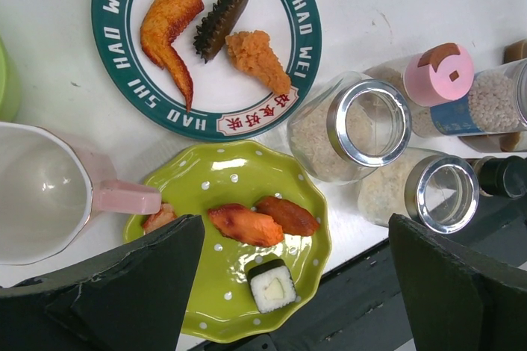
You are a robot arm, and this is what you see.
How far ahead, along the approach direction, is the mug from the gripper fingers in cm?
=> 9.0 centimeters
How far in front of the end effector tip, along its axis, is the green dotted plate at (224, 173) in cm?
=> 12.7 centimeters
Tell me the sideways distance I'd have to cover to line up with the green dotted plate at (224, 173). (Unit: cm)
=> 7.0 centimeters left
The mug, left or right of the fingertips, and how much in cm?
=> 21.0 centimeters left
